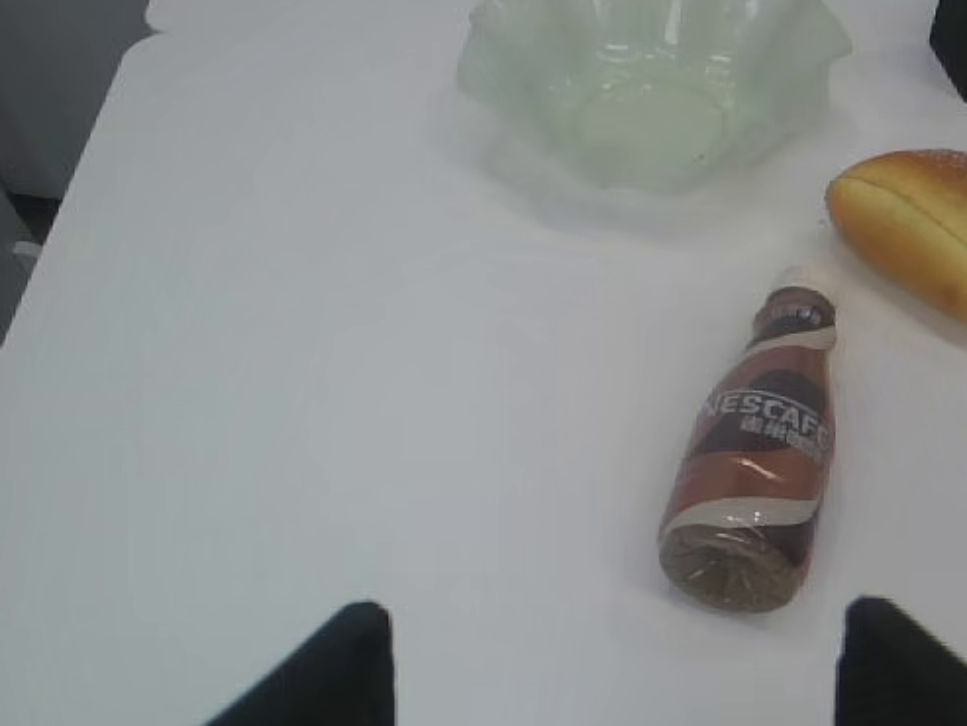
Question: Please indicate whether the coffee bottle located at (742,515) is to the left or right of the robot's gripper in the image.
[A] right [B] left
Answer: [A] right

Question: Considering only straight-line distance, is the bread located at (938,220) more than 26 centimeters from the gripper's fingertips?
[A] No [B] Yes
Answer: [B] Yes

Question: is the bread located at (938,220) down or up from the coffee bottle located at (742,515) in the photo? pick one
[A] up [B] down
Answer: [A] up

